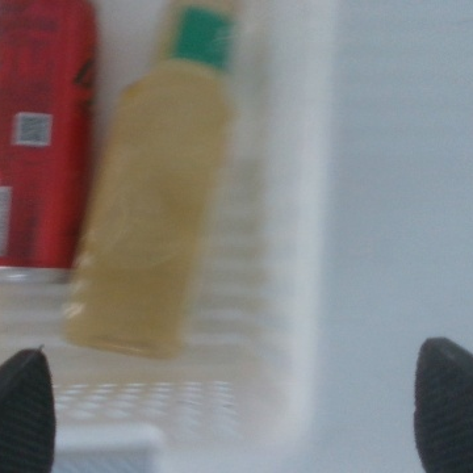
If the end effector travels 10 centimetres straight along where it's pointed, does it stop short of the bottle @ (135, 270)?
Yes

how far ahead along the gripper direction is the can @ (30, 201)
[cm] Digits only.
16.2

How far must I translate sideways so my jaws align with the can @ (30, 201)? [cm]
8.8 to the left

